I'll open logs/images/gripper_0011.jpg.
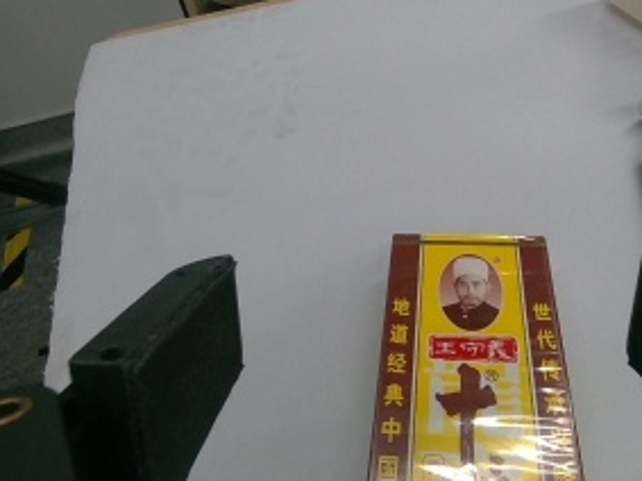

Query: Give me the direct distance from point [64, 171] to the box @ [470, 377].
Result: It's about 144.0 centimetres.
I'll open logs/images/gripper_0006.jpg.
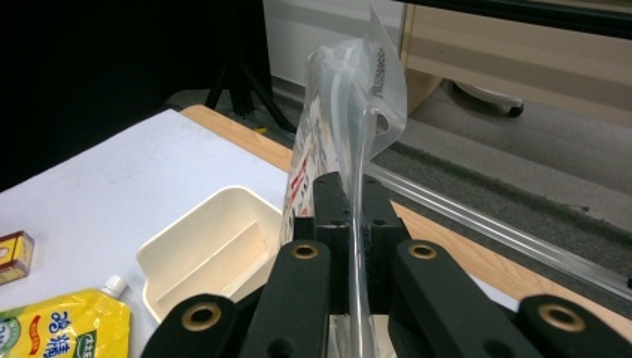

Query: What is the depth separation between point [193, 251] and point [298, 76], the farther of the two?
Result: Roughly 135.6 centimetres.
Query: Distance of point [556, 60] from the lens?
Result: Maybe 101.4 centimetres.
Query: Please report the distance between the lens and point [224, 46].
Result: Approximately 146.0 centimetres.
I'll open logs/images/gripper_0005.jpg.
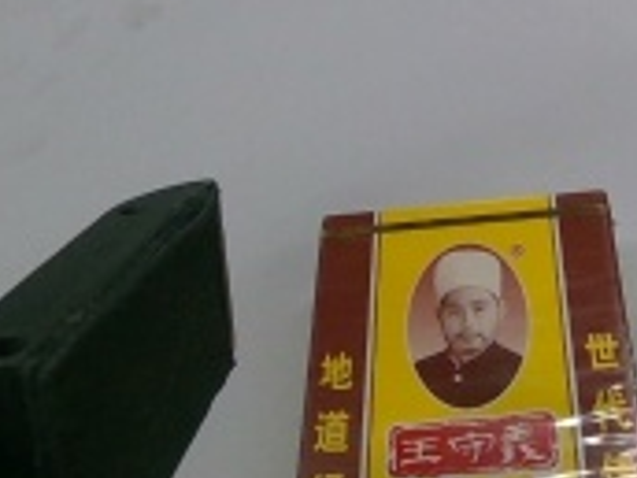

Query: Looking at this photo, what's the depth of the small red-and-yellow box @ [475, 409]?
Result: Roughly 13.6 centimetres from the viewpoint.
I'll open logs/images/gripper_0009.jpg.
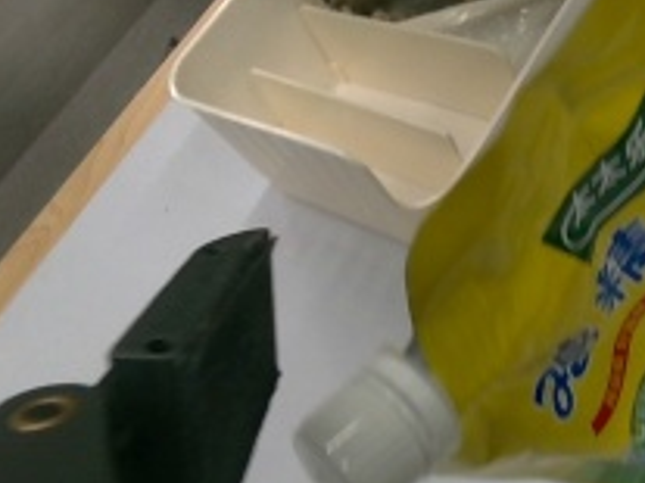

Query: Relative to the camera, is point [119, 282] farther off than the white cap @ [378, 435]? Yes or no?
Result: yes
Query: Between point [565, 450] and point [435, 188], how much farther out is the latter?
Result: The gap is 18.5 centimetres.
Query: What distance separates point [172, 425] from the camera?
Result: The depth is 7.4 centimetres.
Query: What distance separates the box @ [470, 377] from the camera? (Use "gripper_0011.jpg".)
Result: The camera is 14.5 centimetres from the box @ [470, 377].
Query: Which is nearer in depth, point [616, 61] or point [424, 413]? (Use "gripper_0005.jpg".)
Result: It looks like point [424, 413] is nearer.
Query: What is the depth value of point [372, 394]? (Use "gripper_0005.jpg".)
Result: 14.3 centimetres, roughly.
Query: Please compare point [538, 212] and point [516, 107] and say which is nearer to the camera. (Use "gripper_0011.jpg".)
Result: Going with point [538, 212].
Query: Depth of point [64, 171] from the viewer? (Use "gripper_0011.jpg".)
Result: I'd say 137.8 centimetres.
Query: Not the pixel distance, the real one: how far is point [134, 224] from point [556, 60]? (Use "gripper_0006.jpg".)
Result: Somewhere around 124.3 centimetres.
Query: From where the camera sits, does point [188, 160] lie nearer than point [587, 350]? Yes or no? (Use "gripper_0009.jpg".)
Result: no
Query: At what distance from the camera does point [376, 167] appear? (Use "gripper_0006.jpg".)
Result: It's about 136.7 centimetres away.
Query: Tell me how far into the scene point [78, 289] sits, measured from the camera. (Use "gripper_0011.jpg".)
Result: Its depth is about 23.0 centimetres.
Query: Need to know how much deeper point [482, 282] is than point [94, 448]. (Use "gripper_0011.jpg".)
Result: Looks like 10.0 centimetres.
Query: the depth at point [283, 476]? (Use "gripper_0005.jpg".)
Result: Looks like 16.6 centimetres.
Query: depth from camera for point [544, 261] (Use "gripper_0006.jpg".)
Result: 102.8 centimetres.
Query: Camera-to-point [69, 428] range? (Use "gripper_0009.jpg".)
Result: About 6.9 centimetres.
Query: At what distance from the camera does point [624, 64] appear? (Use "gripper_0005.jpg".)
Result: 19.8 centimetres from the camera.
